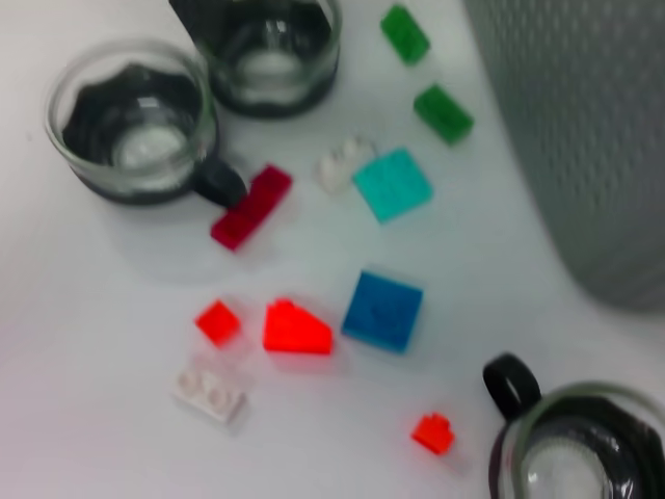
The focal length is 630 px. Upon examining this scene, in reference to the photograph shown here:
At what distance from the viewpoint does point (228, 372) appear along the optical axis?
0.289m

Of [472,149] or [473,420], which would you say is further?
[472,149]

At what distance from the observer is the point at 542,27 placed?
10.34 inches

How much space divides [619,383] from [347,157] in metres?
0.173

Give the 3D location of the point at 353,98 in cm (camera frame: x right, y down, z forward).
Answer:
(0.8, -8.6, 35.0)

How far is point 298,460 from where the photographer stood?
27.6cm

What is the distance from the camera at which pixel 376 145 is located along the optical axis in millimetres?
340

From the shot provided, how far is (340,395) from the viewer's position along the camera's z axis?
11.31 inches

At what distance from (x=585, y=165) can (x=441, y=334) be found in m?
0.101

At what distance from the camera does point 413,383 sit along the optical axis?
0.955 ft

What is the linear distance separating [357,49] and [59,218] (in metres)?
0.186

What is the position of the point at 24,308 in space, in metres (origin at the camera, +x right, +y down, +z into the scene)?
(-0.147, 0.026, 0.297)

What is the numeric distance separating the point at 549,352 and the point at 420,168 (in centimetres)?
11.2

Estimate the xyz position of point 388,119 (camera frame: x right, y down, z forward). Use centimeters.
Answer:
(2.7, -7.4, 34.6)

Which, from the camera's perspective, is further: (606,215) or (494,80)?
(494,80)

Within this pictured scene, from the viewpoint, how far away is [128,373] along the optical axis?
28.7 cm

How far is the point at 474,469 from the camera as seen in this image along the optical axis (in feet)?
0.914

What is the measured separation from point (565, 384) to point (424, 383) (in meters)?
0.066

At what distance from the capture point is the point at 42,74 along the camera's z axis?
0.349 meters

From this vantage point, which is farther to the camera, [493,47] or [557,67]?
[493,47]
